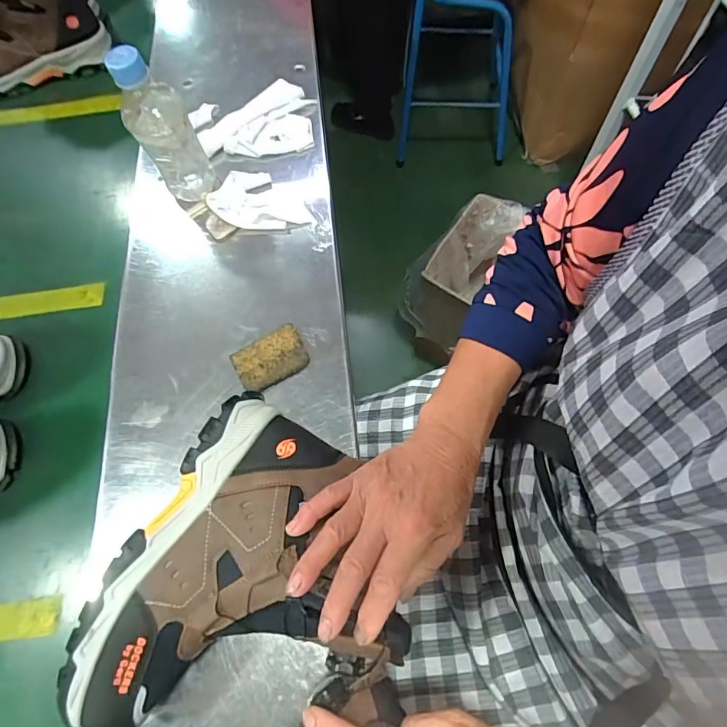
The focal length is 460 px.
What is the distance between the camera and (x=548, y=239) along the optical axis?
0.344 metres

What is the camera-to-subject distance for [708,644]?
8.47 inches

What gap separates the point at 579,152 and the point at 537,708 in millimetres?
1638

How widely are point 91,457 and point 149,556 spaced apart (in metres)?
0.205

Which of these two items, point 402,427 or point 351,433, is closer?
point 351,433

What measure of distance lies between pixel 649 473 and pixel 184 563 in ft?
0.952

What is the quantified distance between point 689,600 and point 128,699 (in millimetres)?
331

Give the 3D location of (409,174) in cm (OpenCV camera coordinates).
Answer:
(15.6, -63.5, 154.9)

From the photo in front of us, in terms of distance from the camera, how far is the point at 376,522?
0.980 ft

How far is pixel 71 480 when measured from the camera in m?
0.458

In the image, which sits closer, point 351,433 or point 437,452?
point 437,452

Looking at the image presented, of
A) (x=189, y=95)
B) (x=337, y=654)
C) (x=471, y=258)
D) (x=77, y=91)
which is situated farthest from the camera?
(x=471, y=258)

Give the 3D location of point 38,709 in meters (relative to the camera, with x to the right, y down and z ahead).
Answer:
(-0.266, 0.283, 0.378)

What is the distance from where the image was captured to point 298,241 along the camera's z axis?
1.716ft

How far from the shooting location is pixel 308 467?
13.82 inches

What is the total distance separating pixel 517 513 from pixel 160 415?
0.339 metres

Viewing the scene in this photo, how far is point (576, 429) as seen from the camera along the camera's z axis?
11.29 inches

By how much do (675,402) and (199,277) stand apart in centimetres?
44.9

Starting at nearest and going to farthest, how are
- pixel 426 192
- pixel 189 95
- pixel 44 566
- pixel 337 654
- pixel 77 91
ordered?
pixel 337 654
pixel 44 566
pixel 189 95
pixel 77 91
pixel 426 192

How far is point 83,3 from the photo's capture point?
698 millimetres

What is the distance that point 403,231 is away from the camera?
153.1 cm

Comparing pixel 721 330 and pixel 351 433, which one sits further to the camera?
pixel 351 433

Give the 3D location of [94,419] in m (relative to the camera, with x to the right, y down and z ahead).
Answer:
(-0.279, 0.058, 0.478)
